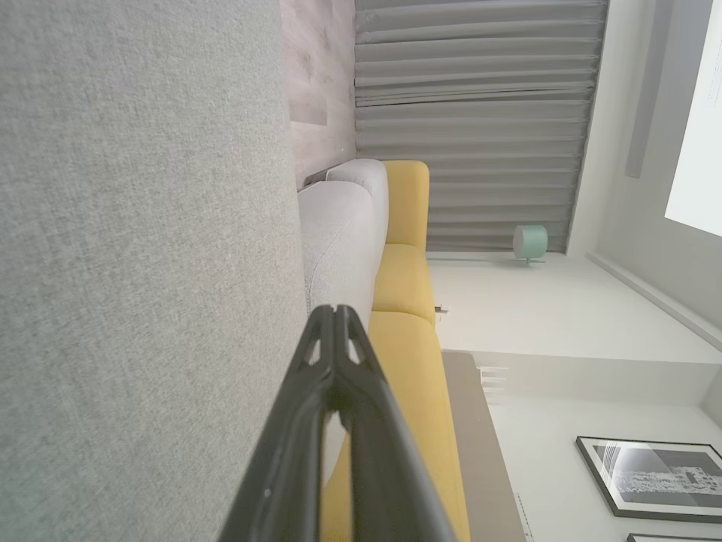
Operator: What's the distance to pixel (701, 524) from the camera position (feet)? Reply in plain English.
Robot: The picture puts pixel (701, 524) at a depth of 4.6 feet.
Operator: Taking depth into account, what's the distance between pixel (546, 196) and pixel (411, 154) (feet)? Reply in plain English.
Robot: As the crow flies, pixel (546, 196) to pixel (411, 154) is 4.4 feet.
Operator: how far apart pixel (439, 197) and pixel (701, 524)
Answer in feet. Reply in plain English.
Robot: A straight line from pixel (439, 197) to pixel (701, 524) would be 9.5 feet long.
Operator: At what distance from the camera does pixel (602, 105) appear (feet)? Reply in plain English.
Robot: The depth at pixel (602, 105) is 10.8 feet.
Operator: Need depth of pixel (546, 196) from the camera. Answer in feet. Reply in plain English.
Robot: Pixel (546, 196) has a depth from the camera of 11.9 feet.
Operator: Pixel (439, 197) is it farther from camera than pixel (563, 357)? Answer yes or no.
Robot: yes
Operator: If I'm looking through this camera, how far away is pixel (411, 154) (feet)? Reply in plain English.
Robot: Pixel (411, 154) appears at a camera distance of 11.7 feet.
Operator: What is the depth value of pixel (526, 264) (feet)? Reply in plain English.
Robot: The distance from the camera to pixel (526, 264) comes out to 11.4 feet.
